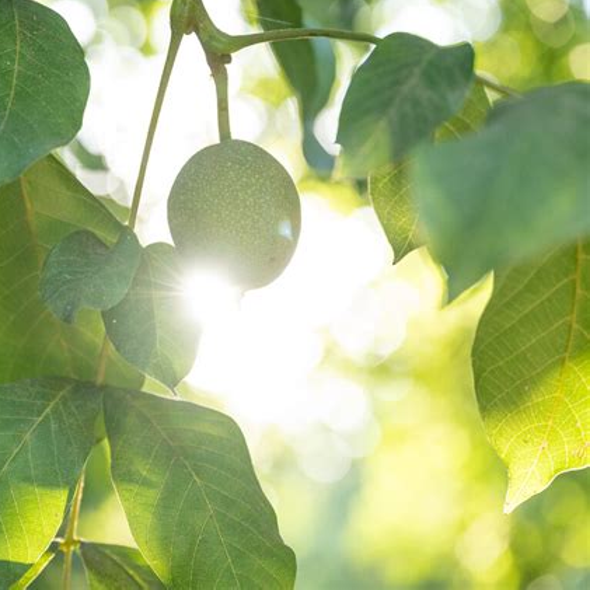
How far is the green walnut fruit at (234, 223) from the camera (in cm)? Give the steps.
Opposite edges: (241, 140), (241, 290)
Actual size ~ 4.5 cm
Size in pixels = 290 - 140 = 150 px
Focal length ~ 1640 px
Distance from the camera = focal length * actual size / size in pixels = 1640 * 4.5 / 150 = 49.2 cm
